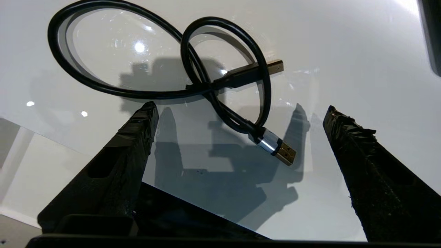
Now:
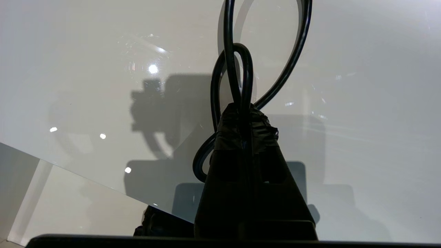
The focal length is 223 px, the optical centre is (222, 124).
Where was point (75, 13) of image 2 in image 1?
out of view
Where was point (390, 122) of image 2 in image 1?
[345, 110]
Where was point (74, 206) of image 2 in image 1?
[54, 177]
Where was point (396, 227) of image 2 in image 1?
[342, 200]
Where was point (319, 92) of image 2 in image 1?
[285, 79]
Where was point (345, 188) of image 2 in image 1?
[302, 166]
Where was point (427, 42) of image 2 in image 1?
[381, 42]
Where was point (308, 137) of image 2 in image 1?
[273, 119]
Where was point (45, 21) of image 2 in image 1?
out of view
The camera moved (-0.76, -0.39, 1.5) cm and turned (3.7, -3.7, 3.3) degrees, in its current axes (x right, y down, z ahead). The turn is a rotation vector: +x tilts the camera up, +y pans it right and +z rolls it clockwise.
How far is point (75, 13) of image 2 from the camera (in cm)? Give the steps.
In image 1: out of view, so can't triangulate
Estimated depth ≈ 12.6 cm
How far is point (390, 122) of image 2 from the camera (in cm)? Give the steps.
In image 1: (345, 110)
Lens distortion: small
With the camera's turn undone = (345, 110) rotated by (-3.7, 3.7, -3.3) degrees = (363, 116)
Disparity in x = 363 - 390 = -27 px
Pixels from centre = 363 - 222 = 141 px
Depth = (focal length · move right - pixels from centre · move ahead) / disparity = (223 · (-0.76) - 141 · 1.5) / (-27) = (-169.48 - 211.5) / (-27) = -380.98 / (-27) = 14.1 cm
